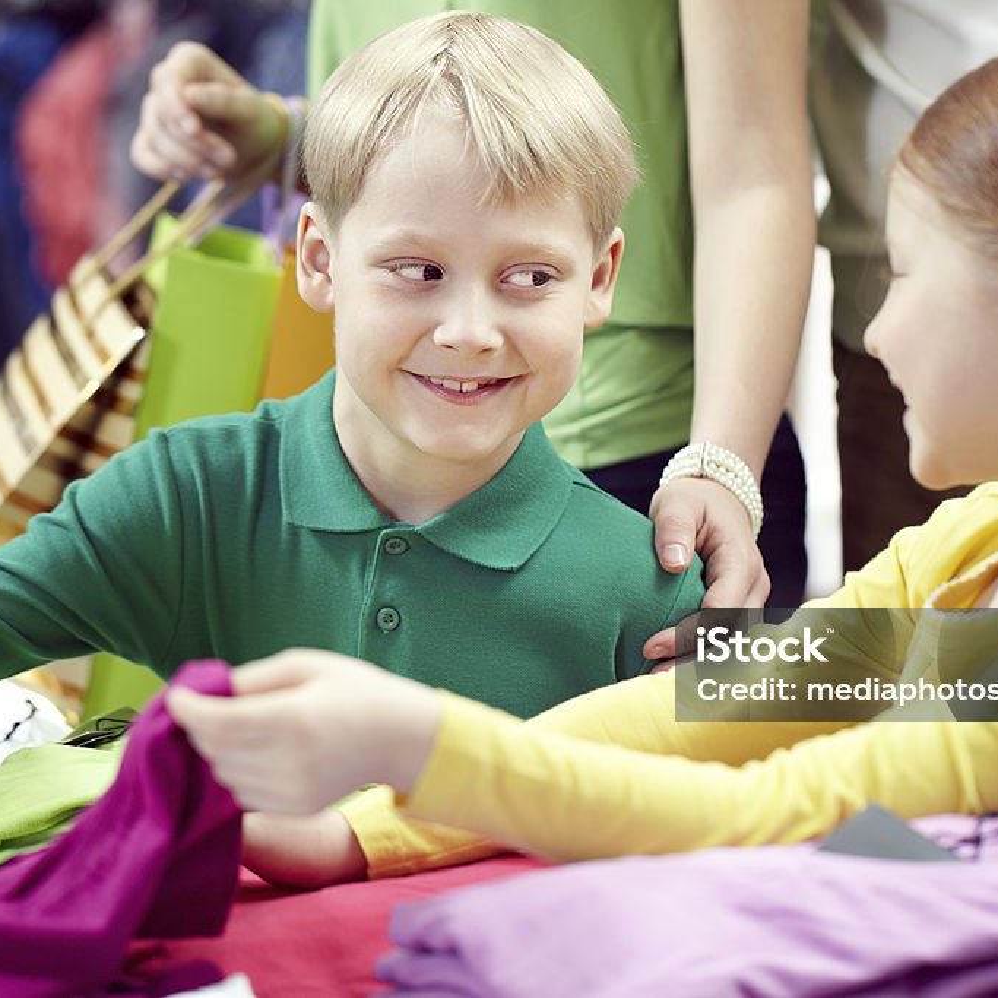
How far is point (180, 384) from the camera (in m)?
2.562
